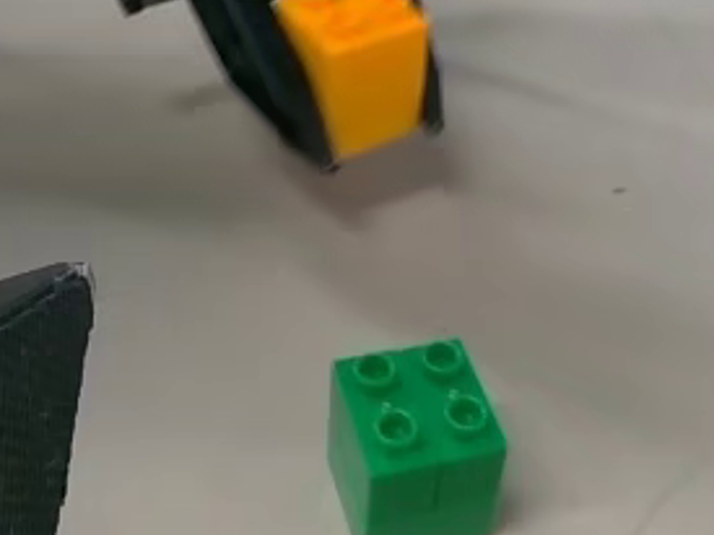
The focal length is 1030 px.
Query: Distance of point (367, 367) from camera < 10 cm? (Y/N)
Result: N.
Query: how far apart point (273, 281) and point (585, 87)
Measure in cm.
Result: ~14.1 cm.
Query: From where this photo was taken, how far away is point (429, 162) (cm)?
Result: ~32.1 cm.
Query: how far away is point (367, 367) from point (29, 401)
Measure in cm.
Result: ~14.4 cm.
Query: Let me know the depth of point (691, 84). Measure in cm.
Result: ~35.7 cm.
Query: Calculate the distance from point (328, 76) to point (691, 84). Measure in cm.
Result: ~15.0 cm.
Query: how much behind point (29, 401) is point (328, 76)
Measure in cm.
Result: ~19.2 cm.
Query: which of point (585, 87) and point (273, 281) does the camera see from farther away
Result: Point (585, 87).
